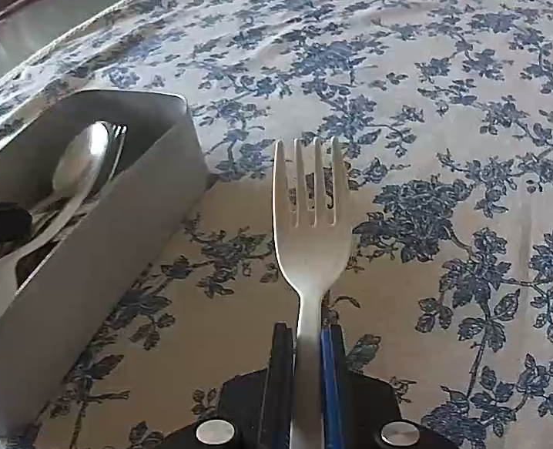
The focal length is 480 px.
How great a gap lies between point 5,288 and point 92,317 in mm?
48

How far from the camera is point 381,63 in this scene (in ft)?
1.230

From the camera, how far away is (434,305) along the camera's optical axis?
0.203m

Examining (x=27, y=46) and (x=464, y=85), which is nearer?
(x=464, y=85)

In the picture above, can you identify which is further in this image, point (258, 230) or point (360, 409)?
point (258, 230)

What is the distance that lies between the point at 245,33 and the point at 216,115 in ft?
0.544

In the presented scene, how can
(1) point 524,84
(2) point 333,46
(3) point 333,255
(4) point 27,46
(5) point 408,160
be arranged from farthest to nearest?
(4) point 27,46 > (2) point 333,46 > (1) point 524,84 > (5) point 408,160 > (3) point 333,255

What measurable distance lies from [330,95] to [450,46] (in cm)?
13.9

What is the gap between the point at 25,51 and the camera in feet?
2.003

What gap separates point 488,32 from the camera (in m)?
0.402

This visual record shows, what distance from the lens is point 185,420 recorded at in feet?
0.600

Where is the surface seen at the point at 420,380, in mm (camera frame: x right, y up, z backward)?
(57, -63, -178)

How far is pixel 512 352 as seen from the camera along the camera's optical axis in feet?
0.583

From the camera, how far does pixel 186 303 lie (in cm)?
22.7

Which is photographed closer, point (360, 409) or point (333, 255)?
point (360, 409)

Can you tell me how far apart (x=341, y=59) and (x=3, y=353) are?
0.342 meters

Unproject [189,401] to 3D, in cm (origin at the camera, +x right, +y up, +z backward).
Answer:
(-3.8, -7.5, -18.9)

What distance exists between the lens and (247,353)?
0.202m

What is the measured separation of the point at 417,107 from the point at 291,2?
28.7 centimetres

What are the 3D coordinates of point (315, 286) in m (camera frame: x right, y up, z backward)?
(0.012, -0.019, -0.142)

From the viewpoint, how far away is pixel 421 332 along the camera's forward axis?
0.194 m

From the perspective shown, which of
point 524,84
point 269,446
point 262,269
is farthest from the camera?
point 524,84

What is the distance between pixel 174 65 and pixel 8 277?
0.951ft
